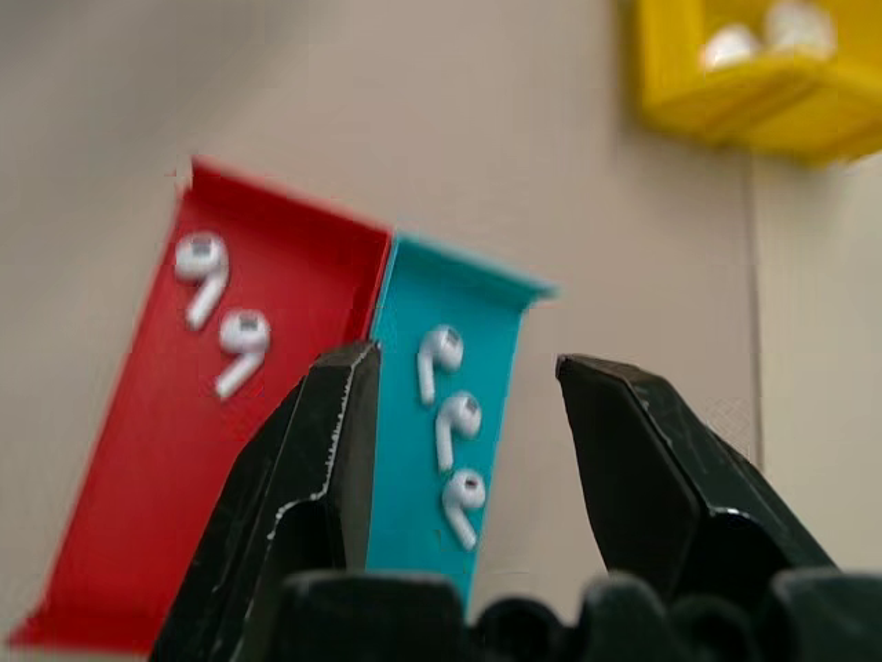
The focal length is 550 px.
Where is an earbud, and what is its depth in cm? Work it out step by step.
Location: (243, 327)
Endpoints: (240, 385), (246, 311)
Size in the image = sqrt((246 - 240)^2 + (385 - 311)^2) = 74 px
Physical size ≈ 2.7 cm
Depth = focal length * physical size / size in the image = 550 * 2.7 / 74 = 20.1 cm
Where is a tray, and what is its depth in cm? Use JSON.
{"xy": [308, 265], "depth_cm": 21.5}
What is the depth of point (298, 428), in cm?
6.8
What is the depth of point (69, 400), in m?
0.18
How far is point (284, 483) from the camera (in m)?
0.06
